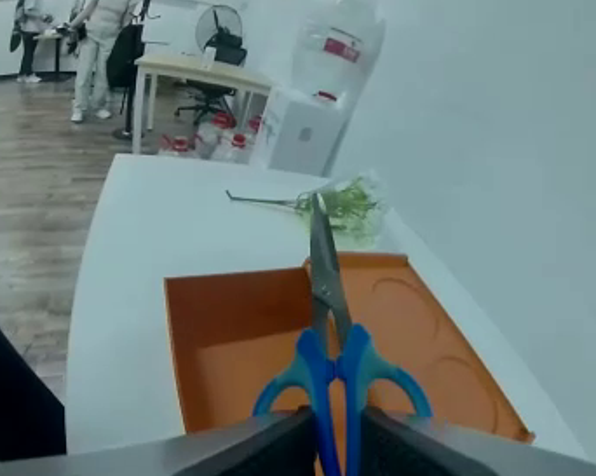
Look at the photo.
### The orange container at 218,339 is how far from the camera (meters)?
0.237 meters

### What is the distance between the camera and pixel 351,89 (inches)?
44.9 inches

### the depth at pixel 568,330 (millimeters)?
375 millimeters

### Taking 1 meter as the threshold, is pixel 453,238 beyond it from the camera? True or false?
false

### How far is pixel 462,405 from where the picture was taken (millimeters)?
174 millimeters

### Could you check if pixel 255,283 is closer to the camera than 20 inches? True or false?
true

